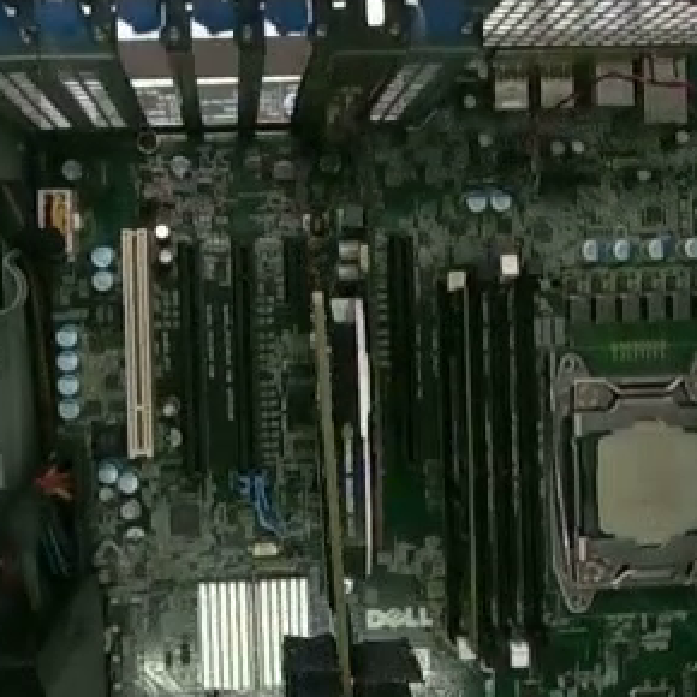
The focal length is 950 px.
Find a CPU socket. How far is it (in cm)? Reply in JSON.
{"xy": [645, 467], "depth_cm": 37.3}
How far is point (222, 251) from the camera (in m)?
0.37
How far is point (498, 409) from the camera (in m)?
0.38
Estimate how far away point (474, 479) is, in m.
0.38
